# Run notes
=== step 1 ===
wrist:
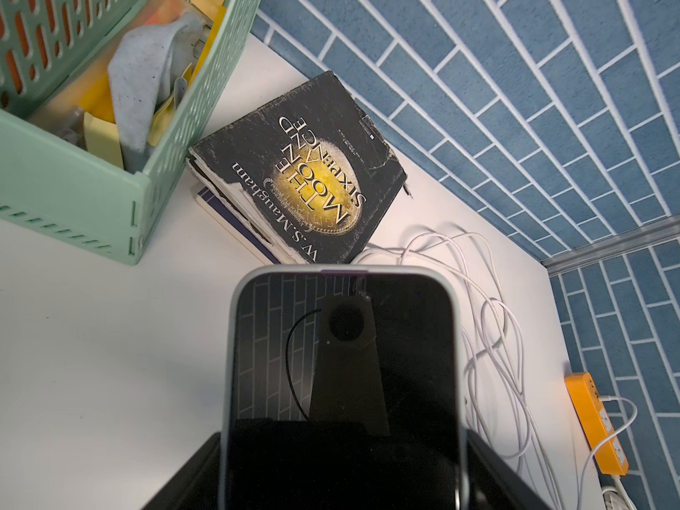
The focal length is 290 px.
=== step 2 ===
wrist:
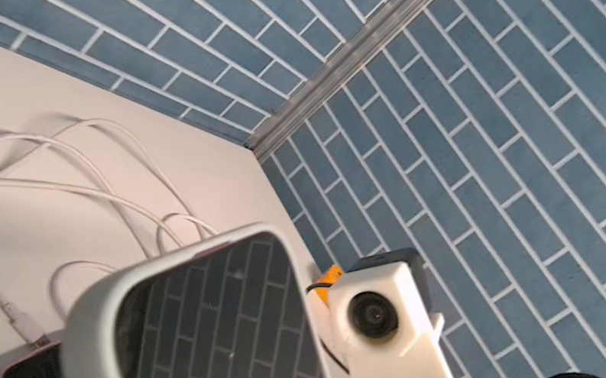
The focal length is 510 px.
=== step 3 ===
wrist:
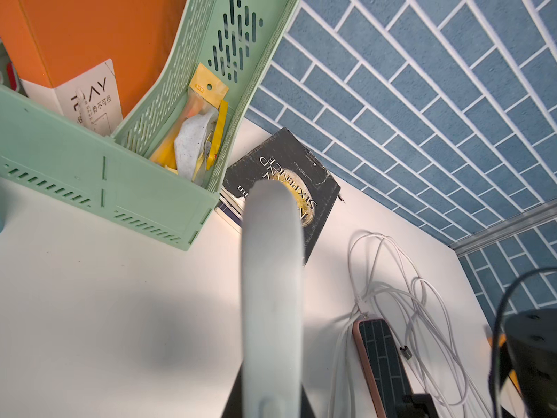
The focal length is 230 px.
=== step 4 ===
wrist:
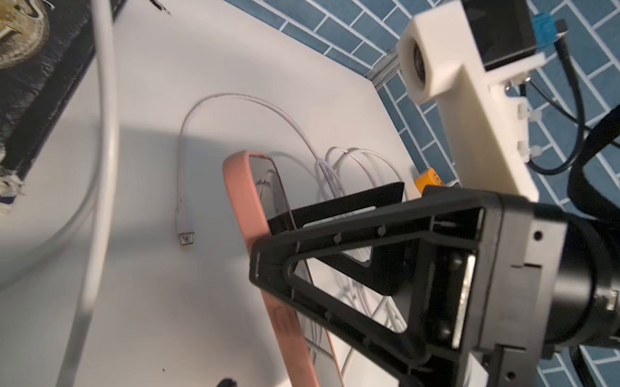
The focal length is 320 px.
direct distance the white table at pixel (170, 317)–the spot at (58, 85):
133 millimetres
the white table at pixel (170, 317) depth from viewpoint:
182 millimetres
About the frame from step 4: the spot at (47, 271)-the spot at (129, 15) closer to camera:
The spot at (47, 271)
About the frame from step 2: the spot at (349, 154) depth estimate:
807 millimetres
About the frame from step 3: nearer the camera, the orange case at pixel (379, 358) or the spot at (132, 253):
The spot at (132, 253)
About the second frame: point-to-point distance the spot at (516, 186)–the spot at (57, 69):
573 millimetres
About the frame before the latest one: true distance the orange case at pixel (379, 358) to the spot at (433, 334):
193 millimetres
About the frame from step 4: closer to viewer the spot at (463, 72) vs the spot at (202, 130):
The spot at (463, 72)
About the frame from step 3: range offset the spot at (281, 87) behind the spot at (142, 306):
232 millimetres
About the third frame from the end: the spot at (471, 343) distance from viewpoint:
692 millimetres
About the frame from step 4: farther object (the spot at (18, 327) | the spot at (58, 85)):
The spot at (58, 85)
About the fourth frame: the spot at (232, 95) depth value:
319 millimetres
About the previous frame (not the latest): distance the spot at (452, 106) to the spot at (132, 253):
540 millimetres
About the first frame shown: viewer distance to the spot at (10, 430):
132 millimetres
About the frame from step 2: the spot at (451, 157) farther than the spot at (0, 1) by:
260 millimetres
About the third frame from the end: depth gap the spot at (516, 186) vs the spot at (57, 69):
132 millimetres
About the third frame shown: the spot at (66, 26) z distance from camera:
141 millimetres
